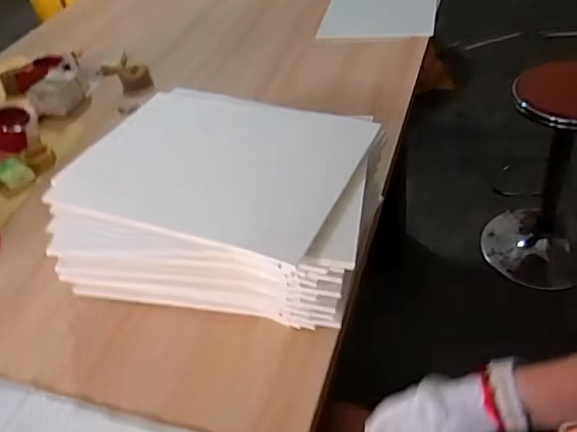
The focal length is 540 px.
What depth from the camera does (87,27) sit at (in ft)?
5.019

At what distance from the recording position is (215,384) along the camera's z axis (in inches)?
27.99

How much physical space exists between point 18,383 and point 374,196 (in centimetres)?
60.4

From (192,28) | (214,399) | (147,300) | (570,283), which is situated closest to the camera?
(214,399)

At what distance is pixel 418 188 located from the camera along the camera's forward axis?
221.2 centimetres

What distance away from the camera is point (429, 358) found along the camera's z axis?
6.020 ft

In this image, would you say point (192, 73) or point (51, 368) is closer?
point (51, 368)

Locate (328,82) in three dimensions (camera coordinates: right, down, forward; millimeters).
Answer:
(104, -346, 1417)

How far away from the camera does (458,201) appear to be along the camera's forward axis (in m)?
2.164

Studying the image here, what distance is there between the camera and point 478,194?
217.3 cm

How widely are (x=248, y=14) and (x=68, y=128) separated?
684mm

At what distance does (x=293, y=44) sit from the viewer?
5.455 ft

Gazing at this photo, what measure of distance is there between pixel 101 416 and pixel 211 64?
117.4cm

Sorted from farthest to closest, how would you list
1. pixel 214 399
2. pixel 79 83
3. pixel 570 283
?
pixel 570 283 > pixel 79 83 > pixel 214 399

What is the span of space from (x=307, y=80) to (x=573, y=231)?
1.300m

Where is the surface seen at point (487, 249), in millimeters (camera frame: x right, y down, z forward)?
(738, 125, 2006)

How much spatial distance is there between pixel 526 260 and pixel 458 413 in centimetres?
154.3

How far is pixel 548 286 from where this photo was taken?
1.859 meters

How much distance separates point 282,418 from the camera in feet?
2.150

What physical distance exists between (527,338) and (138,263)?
1541 mm

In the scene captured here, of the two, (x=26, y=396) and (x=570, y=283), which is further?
(x=570, y=283)

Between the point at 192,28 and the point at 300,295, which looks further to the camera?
the point at 192,28

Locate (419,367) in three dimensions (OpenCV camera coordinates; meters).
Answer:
(0.439, 0.509, 1.817)
